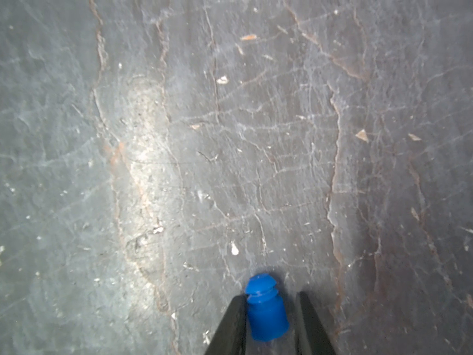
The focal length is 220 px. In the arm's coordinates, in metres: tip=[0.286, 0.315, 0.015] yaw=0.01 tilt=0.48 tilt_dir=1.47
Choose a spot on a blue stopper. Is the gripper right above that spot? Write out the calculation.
Blue stopper: pixel (264, 309)
Where the gripper would land: (268, 313)
Gap right in the image ~ -0.002 m
Gap up in the image ~ 0.004 m
Image right, in the arm's axes = (cos(yaw), sin(yaw)) = (cos(0.01), sin(0.01)) = (1.000, 0.010)
Image up, in the arm's axes = (-sin(yaw), cos(yaw)) = (-0.010, 1.000)
Move = gap right * image right + gap up * image up = -0.002 * (1.000, 0.010) + 0.004 * (-0.010, 1.000) = (-0.002, 0.004) m
New position = tip + move = (0.286, 0.315) + (-0.002, 0.004) = (0.284, 0.319) m
Distance to move = sqrt((-0.002)**2 + 0.004**2) = 0.004 m
Lined up (within 0.02 m)? 0.004 < 0.02, so yes
